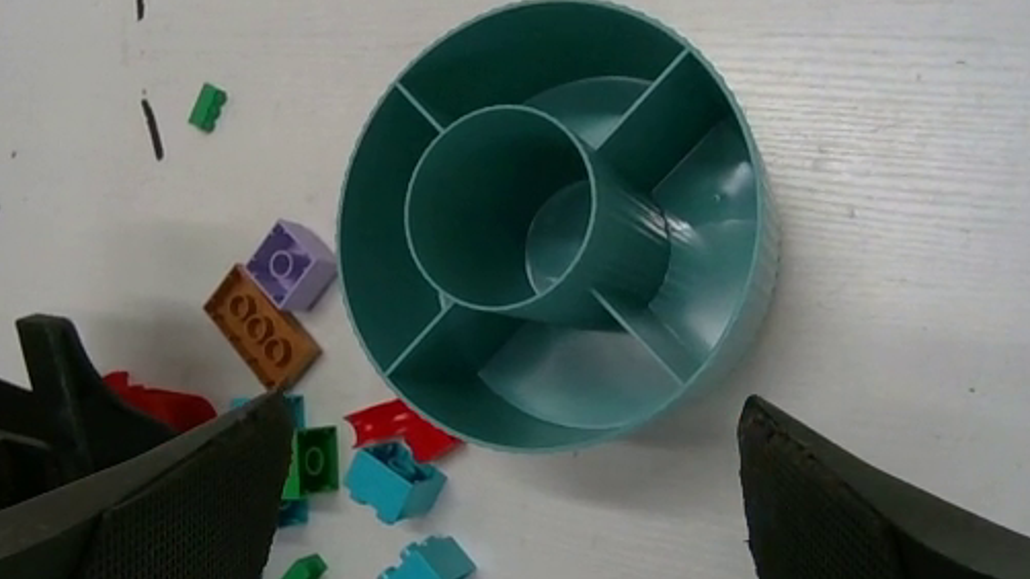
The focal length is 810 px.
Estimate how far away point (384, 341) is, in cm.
29.0
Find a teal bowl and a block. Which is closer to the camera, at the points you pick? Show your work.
Teal bowl: at (557, 235), depth ~ 33.3 cm
Block: at (265, 333), depth ~ 40.2 cm
Depths: 33.3 < 40.2
Closer: teal bowl
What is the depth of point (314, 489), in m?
0.389
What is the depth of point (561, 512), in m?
0.352
